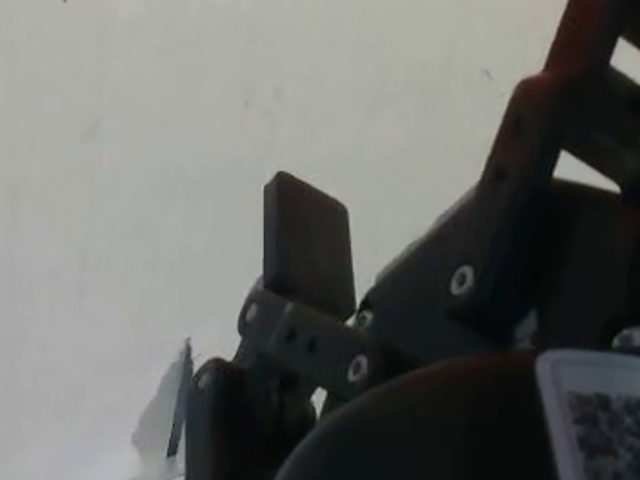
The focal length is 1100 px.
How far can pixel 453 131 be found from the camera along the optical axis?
655mm

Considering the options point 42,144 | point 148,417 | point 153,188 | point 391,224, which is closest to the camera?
point 42,144

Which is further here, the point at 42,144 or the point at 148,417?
the point at 148,417

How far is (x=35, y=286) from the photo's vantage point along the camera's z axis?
24.21 inches

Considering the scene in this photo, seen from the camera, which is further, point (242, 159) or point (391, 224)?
point (391, 224)

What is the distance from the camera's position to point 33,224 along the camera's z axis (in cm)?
57.3

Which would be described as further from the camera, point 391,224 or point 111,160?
point 391,224

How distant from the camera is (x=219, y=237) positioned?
64.7cm

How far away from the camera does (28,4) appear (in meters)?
0.463

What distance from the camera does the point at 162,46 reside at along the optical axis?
512 millimetres

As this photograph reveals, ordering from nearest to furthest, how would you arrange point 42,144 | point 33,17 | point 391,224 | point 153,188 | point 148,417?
1. point 33,17
2. point 42,144
3. point 153,188
4. point 391,224
5. point 148,417

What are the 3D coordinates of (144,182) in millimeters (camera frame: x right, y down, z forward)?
(-93, -30, 582)

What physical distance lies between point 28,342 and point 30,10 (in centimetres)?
25.1

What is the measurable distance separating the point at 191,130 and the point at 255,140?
0.042 meters

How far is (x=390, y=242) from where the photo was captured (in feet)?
2.375

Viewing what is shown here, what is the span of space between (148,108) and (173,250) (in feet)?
0.399

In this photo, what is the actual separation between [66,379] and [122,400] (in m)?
0.058

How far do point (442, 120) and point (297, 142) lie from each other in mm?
93

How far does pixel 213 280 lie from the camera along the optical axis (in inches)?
26.74

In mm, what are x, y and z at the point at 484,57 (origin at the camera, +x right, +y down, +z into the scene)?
(91, -101, 612)

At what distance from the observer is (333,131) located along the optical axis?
2.005 ft

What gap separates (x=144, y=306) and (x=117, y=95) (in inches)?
7.26

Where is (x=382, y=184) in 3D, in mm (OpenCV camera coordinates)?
(38, -34, 670)
